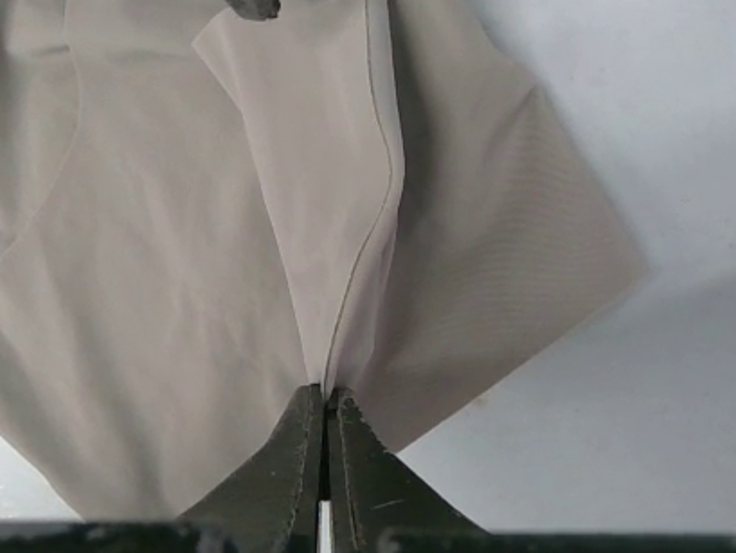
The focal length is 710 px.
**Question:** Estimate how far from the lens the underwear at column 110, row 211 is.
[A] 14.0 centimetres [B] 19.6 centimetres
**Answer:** B

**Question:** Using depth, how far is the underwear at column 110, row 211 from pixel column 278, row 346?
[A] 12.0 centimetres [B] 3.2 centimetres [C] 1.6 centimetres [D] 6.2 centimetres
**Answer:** D

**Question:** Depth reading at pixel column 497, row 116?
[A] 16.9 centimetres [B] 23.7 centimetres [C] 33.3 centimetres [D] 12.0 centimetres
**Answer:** A

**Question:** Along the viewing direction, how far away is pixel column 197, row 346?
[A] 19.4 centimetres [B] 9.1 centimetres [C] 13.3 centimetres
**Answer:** A

